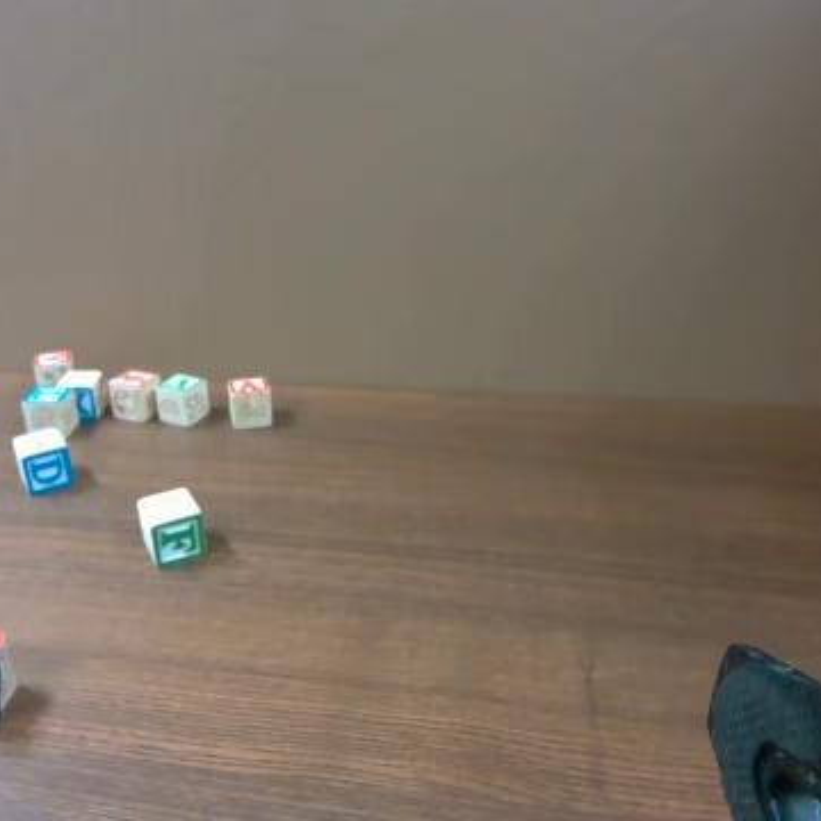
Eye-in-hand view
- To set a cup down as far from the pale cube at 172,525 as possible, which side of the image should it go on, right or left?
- Right
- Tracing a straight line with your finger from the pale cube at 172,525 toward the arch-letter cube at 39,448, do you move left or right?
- Left
